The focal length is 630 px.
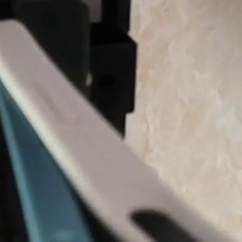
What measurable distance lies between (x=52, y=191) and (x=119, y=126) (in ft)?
0.397

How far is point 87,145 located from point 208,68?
304mm

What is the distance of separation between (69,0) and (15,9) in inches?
0.61

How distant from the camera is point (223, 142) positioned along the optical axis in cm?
35.6

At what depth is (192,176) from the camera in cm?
37.2

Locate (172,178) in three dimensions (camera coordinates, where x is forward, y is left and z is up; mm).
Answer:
(389, -32, -36)

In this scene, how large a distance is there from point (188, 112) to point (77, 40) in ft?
0.773

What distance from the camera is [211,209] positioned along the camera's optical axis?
346 millimetres

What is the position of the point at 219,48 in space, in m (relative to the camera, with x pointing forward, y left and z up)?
(0.387, -0.061, 0.045)

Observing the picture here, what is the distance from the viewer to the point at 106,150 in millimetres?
94

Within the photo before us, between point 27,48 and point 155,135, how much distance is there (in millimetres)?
300

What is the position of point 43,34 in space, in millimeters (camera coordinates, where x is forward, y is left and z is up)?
(162, 20, 22)

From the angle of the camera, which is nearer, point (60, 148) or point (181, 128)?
point (60, 148)

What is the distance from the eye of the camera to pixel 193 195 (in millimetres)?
365

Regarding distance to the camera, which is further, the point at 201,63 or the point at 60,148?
the point at 201,63

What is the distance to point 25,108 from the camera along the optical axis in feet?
0.348

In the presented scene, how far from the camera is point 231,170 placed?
34.2 centimetres

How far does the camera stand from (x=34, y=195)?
8.9cm

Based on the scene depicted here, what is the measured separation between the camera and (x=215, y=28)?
1.297ft

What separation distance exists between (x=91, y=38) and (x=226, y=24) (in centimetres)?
20.1
